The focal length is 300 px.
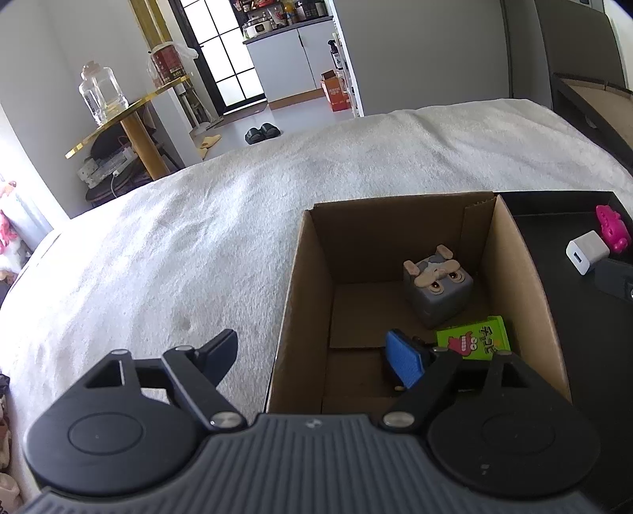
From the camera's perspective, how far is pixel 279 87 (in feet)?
7.25

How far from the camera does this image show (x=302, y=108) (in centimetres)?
215.0

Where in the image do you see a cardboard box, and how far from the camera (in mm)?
[312,276], 200 mm

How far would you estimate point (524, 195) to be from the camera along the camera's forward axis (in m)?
0.24

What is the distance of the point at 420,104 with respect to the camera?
4.163 ft

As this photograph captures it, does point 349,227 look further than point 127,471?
Yes

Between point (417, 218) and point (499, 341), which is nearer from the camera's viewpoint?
point (499, 341)

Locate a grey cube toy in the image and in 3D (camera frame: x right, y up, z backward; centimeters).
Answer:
(437, 288), at (8.8, -1.9, -19.0)

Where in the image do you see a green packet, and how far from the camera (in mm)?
(474, 336), 156 mm

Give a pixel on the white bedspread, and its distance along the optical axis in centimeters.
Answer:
(198, 237), 42.1 centimeters

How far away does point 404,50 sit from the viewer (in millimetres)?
1067

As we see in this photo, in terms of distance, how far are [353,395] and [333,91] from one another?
2013 millimetres

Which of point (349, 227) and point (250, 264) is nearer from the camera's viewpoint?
point (349, 227)

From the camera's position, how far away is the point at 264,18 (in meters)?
1.79

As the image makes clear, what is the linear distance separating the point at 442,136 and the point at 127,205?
74.5cm

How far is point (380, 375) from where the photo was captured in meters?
0.20

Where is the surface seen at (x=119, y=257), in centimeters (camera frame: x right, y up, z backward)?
(-36.2, 0.9, -47.1)

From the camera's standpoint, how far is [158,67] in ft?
2.37

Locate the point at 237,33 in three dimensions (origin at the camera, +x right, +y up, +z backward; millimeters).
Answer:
(-715, 2215, -2130)

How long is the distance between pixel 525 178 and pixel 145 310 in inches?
21.02

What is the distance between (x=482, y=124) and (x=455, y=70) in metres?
1.05
